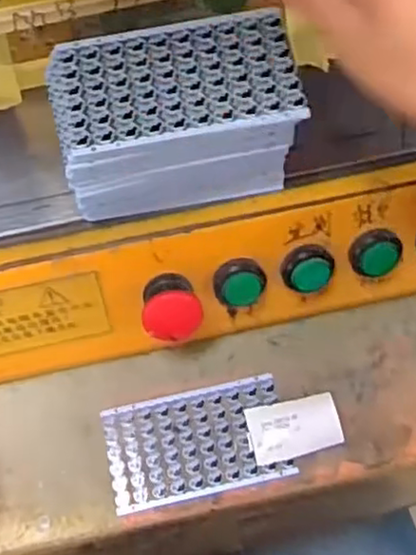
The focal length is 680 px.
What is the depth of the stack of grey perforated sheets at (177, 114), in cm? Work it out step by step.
Edges: (57, 136), (305, 93)
Physical size ≈ 13.6 cm
Size in pixels = √((305 - 57)² + (136 - 93)²) = 252 px
Distance = focal length × physical size / size in pixels = 680 × 13.6 / 252 = 36.7 cm
